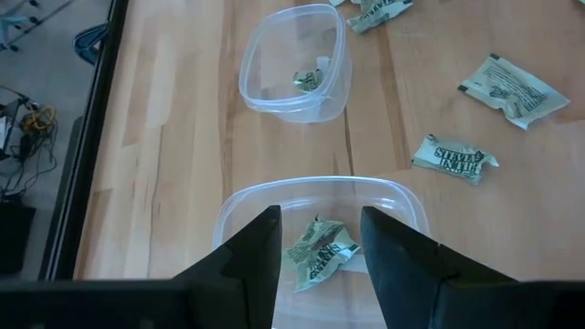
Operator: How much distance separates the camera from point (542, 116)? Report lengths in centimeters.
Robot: 18.4 cm.
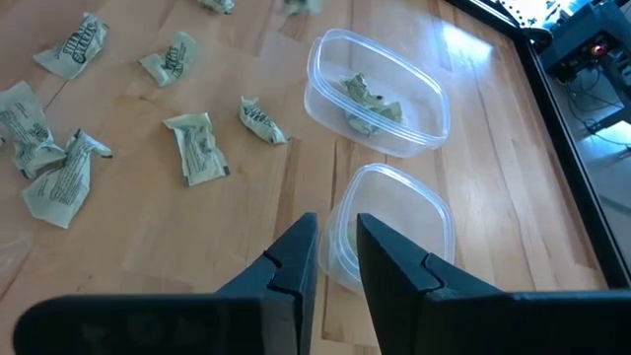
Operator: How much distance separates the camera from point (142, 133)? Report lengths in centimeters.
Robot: 22.6 cm.
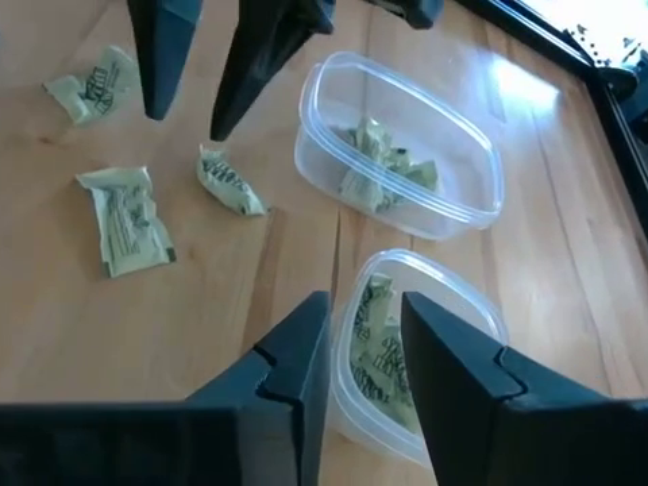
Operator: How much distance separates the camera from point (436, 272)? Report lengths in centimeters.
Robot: 21.4 cm.
